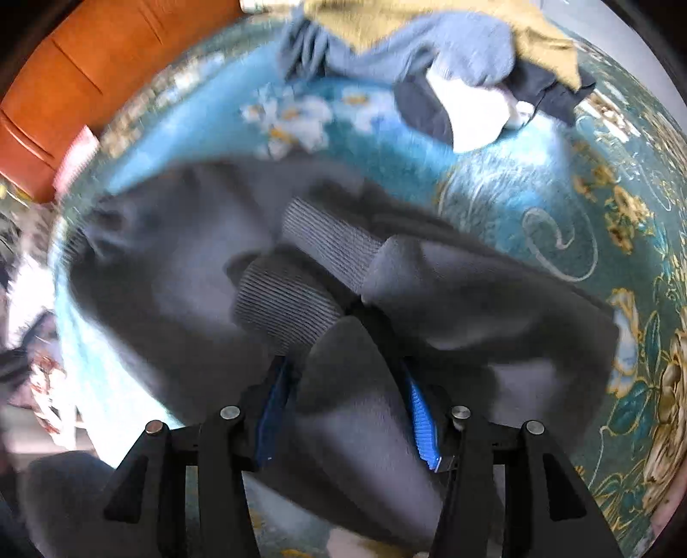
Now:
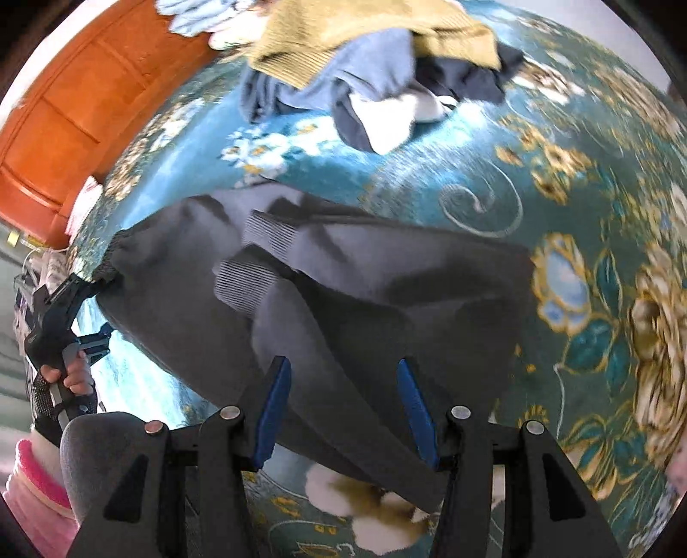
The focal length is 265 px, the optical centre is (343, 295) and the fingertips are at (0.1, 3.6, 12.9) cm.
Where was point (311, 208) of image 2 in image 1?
[374, 205]
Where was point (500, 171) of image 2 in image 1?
[576, 204]
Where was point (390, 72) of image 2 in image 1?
[490, 59]
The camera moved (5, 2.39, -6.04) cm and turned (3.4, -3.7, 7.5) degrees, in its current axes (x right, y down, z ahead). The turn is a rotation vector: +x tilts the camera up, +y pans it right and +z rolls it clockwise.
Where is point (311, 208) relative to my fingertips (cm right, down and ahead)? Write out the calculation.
Match in image 1: (374, 205)
Lens distortion: small
With the camera's turn undone = (374, 205) rotated by (-3.4, 3.7, -7.5) degrees = (380, 217)
Shift in x = 380 - 311 = 69 px
Pixels from centre = 380 - 343 = 37 px
Depth = (focal length * move right - pixels from centre * move ahead) / shift = (265 * 5 - 37 * (-6.04)) / 69 = (1325 - (-223.48)) / 69 = 1548.48 / 69 = 22.4 cm
Right of the camera: about -2.8 cm
Down from the camera: about -7.6 cm
From the fingertips = (right, down, depth) - fingertips = (-2.8, -7.6, 22.4) - (0.1, 3.6, 12.9) = (-2.9, -11.2, 9.5) cm
Between the fingers? no
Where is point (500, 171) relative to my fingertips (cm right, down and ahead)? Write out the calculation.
Match in image 1: (576, 204)
Lens distortion: too large to triangulate
Estimated depth: about 20.3 cm
Right of the camera: about 15.3 cm
Down from the camera: about -12.0 cm
From the fingertips = (right, down, depth) - fingertips = (15.3, -12.0, 20.3) - (0.1, 3.6, 12.9) = (15.2, -15.6, 7.4) cm
Between the fingers? no
